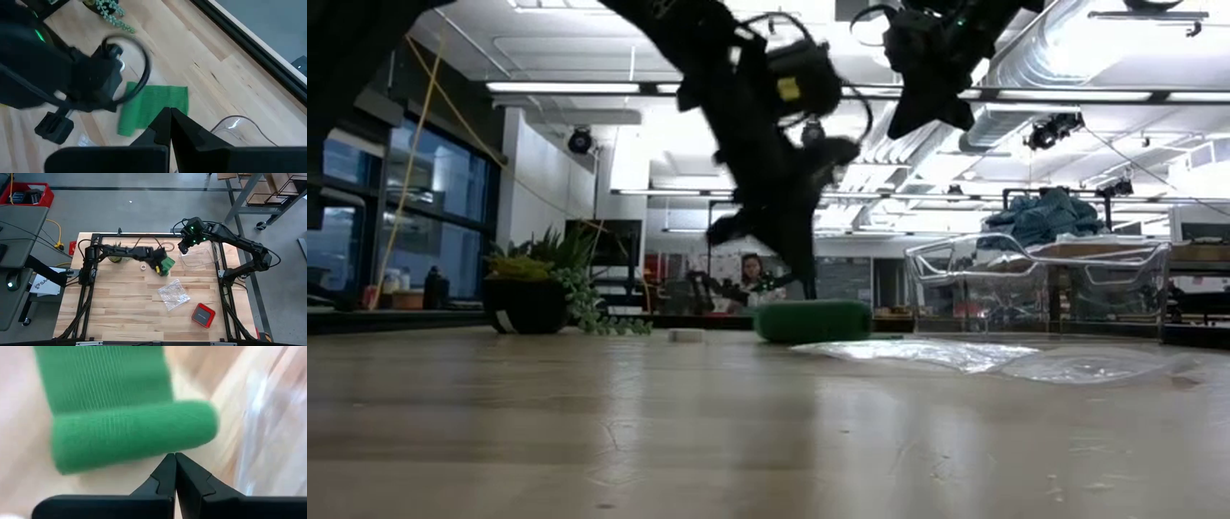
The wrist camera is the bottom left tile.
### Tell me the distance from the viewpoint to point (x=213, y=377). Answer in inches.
Roughly 6.8 in.

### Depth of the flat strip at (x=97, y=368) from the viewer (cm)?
Roughly 13.9 cm.

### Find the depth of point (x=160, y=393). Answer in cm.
Roughly 15.9 cm.

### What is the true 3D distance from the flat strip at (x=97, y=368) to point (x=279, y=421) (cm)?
Roughly 20.2 cm.

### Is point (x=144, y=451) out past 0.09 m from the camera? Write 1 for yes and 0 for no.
1

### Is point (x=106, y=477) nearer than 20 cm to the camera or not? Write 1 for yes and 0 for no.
1

